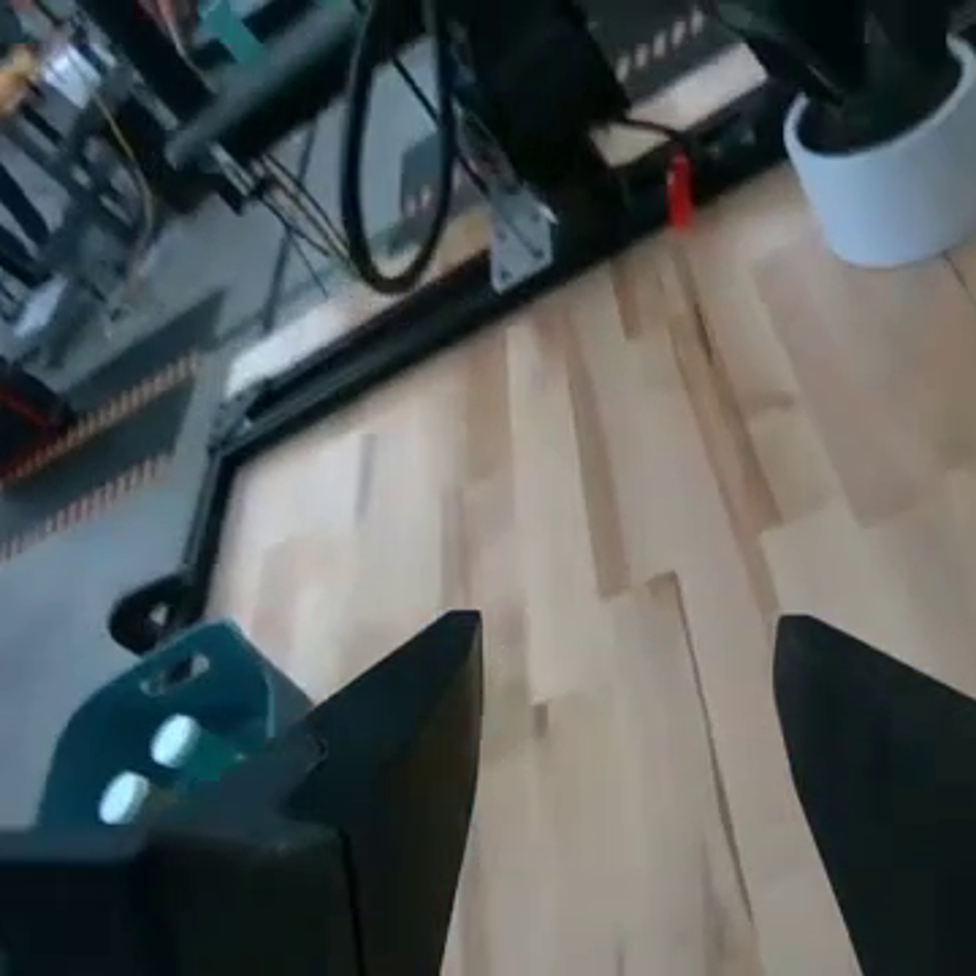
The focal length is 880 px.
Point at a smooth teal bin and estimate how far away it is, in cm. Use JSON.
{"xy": [234, 692], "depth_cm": 51.2}
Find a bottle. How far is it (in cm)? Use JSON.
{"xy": [193, 749], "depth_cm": 46.3}
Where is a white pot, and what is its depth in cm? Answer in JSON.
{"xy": [904, 193], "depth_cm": 42.4}
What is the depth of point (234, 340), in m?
3.011
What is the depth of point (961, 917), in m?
0.067
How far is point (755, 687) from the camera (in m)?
0.373
